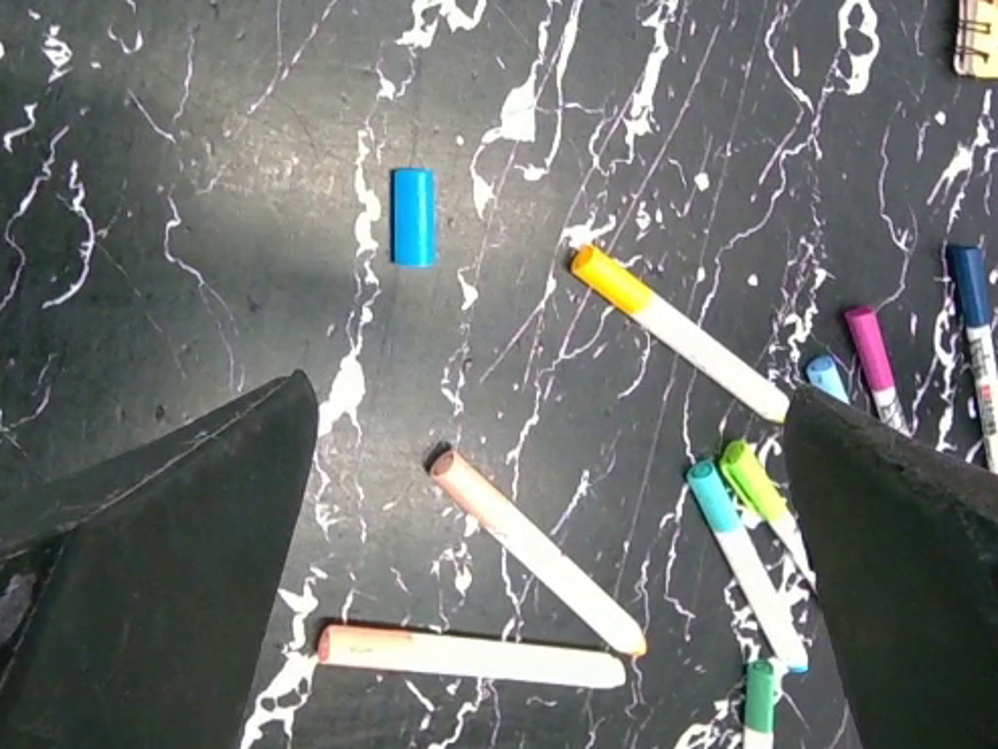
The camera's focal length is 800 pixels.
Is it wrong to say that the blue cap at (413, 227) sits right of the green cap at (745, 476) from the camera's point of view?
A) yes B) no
A
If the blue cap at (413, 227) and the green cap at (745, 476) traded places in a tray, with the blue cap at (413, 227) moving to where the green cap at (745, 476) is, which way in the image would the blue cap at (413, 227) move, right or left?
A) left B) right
B
